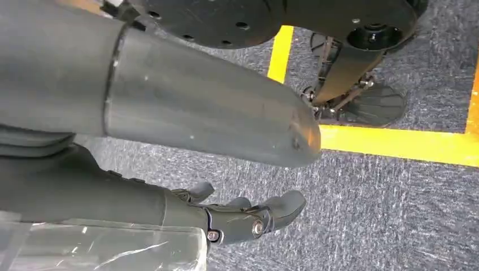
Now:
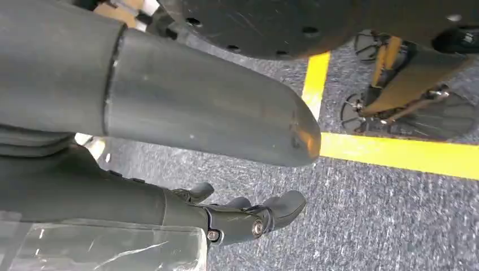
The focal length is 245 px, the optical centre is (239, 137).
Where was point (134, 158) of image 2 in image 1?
[101, 152]
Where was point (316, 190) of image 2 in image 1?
[276, 174]
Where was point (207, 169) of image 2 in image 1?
[176, 159]
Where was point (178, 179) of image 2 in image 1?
[148, 171]
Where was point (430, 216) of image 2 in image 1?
[369, 191]
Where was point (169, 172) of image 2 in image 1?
[138, 164]
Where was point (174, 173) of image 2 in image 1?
[144, 165]
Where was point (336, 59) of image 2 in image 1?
[295, 55]
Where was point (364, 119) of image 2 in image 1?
[317, 108]
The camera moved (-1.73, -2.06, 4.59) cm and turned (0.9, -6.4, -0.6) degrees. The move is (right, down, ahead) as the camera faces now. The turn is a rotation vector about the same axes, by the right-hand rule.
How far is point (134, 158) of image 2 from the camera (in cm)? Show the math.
In image 1: (101, 152)
Lens distortion: small
Corrected for the turn = (101, 152) rotated by (-0.9, 6.4, 0.6) degrees = (135, 154)
Disparity in y = 154 − 158 = -4 px, too small to triangulate
Depth by eye ≈ 134.9 cm
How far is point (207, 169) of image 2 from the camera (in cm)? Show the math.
In image 1: (176, 159)
Lens distortion: small
Corrected for the turn = (176, 159) rotated by (-0.9, 6.4, 0.6) degrees = (204, 162)
Disparity in y = 162 − 169 = -7 px, too small to triangulate
Depth by eye ≈ 95.3 cm
